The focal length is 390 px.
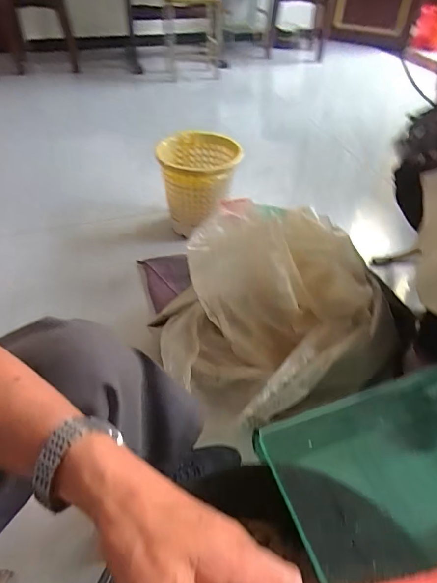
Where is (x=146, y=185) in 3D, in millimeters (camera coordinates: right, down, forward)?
(-268, -396, 1468)

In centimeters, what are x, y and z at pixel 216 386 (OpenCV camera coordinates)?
(-0.5, 19.9, 82.9)

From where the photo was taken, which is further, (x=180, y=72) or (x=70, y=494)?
(x=180, y=72)

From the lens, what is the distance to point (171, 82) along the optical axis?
2486 mm

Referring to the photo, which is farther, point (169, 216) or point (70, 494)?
point (169, 216)

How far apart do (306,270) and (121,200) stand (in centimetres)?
93.2

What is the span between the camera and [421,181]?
87.2 cm

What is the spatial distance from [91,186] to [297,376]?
138.0cm

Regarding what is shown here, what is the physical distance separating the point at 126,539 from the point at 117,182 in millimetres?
1562

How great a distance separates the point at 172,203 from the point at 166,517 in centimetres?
111.5

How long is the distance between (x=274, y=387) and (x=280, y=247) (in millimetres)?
279

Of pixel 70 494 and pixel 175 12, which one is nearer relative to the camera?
pixel 70 494

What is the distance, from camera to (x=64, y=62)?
7.400 feet

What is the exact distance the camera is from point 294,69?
89.69 inches

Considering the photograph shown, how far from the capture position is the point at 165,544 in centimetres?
21.6

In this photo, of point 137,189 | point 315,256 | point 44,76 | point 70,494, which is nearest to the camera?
point 70,494

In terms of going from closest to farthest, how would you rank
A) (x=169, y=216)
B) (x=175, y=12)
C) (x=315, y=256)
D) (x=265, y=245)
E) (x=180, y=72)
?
(x=265, y=245) < (x=315, y=256) < (x=169, y=216) < (x=175, y=12) < (x=180, y=72)

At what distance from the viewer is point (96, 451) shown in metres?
0.262

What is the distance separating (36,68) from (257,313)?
1.989 m

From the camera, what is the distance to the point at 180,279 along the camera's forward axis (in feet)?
3.774

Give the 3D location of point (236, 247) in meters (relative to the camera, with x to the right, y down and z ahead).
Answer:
(0.039, -0.094, 0.849)

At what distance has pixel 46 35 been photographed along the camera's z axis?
2160 mm

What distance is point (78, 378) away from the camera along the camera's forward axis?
37.9 cm
